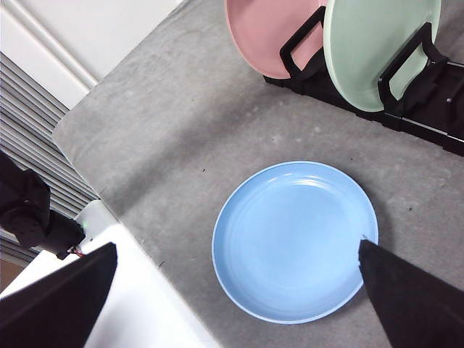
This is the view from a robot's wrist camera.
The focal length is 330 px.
left/right + up/down from the gripper's centerline to the green plate at <366, 32>
Answer in cm.
Answer: right: 15 cm; up: 9 cm
Which way to the blue plate at <291, 228> from the tool tip, left or right?
Answer: right
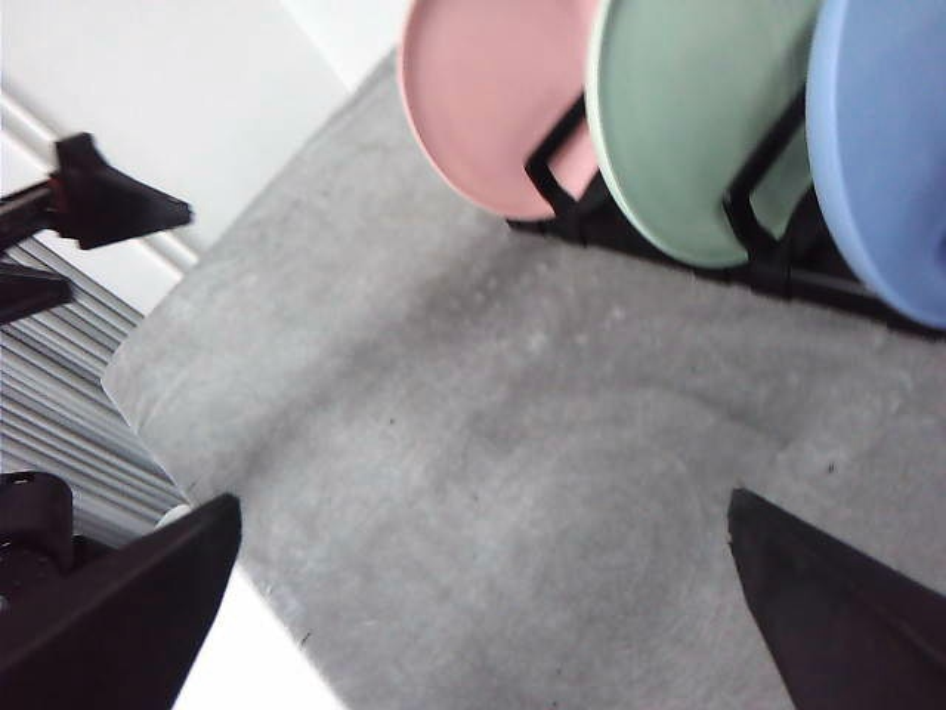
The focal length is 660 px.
left/right + up/down from the gripper's centerline to the green plate at <691, 77>
Answer in cm.
Answer: right: 11 cm; up: 8 cm
Which way to the rack at <800, 265> from the tool tip, left or right?
Answer: right
